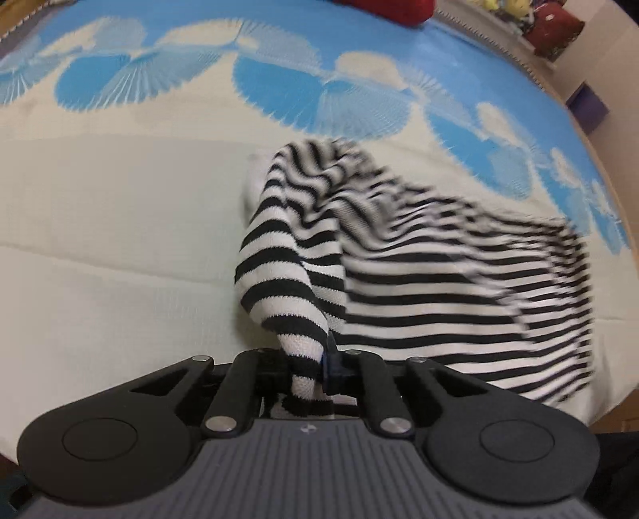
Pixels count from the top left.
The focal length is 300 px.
Query: Need to know the nearer one: the spot at <263, 82> or the spot at <155, 258>.
Result: The spot at <155, 258> is the nearer one.
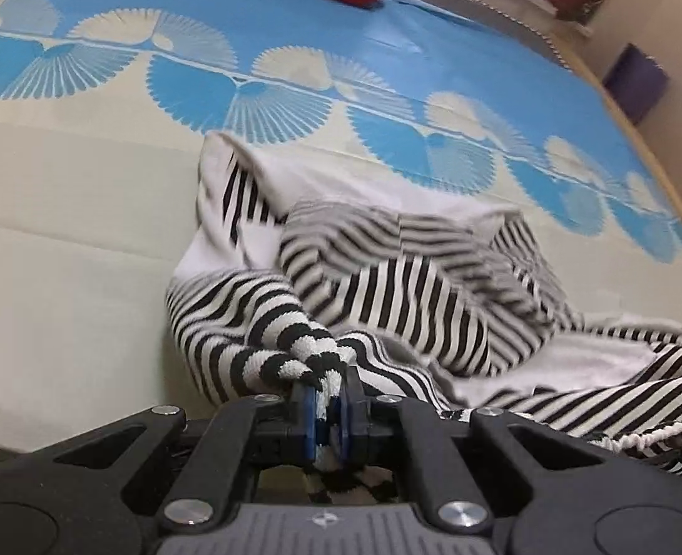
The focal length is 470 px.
Query: Need to know the nearer one: the spot at <97, 131> or the spot at <650, 59>.
Result: The spot at <97, 131> is the nearer one.
